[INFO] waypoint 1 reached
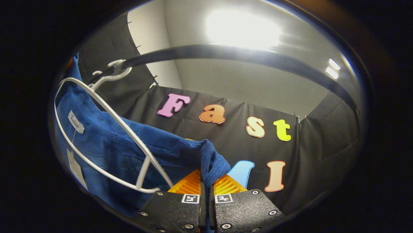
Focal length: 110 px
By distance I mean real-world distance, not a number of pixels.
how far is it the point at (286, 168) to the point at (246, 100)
230.6 cm
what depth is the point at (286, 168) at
48.6 cm
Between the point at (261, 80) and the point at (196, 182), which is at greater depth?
the point at (261, 80)
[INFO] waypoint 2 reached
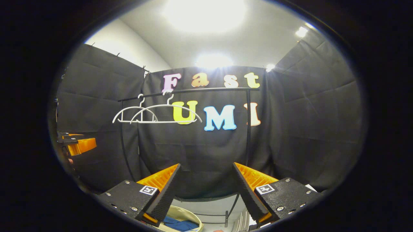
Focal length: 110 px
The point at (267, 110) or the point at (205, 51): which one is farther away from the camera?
the point at (205, 51)
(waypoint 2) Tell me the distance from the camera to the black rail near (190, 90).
48.8 cm
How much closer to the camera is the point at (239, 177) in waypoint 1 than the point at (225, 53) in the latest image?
175.5 cm
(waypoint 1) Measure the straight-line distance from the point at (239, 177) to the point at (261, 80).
219.2 cm
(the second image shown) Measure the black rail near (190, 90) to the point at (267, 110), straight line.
90.9 cm
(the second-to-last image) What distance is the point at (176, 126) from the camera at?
84.3 cm
